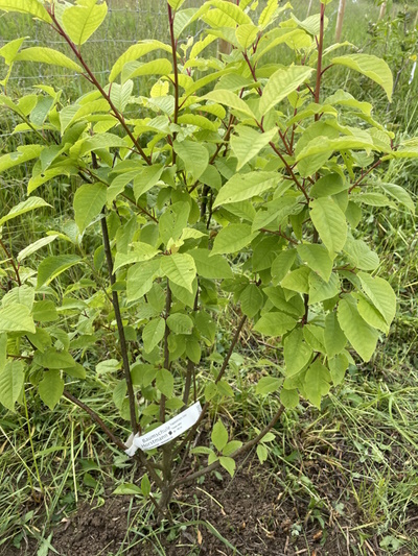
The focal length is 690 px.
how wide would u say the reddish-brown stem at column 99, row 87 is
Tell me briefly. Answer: It measures about 0.5 cm.
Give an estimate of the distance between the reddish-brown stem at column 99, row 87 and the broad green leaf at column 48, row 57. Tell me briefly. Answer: I'd say 7.3 cm.
